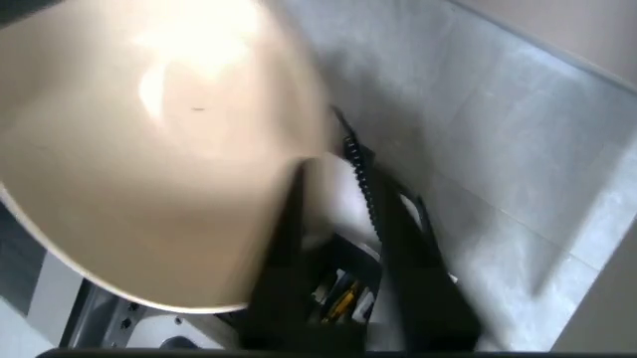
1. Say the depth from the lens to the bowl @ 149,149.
I'd say 17 centimetres.
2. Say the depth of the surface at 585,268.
I'd say 60 centimetres.
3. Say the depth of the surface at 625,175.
I'd say 57 centimetres.
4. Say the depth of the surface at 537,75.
I'd say 58 centimetres.
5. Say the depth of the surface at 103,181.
I'd say 16 centimetres.
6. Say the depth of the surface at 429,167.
I'd say 65 centimetres.
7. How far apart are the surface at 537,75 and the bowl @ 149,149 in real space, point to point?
Looks like 67 centimetres.
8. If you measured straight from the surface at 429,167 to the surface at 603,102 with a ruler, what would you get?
Roughly 31 centimetres.
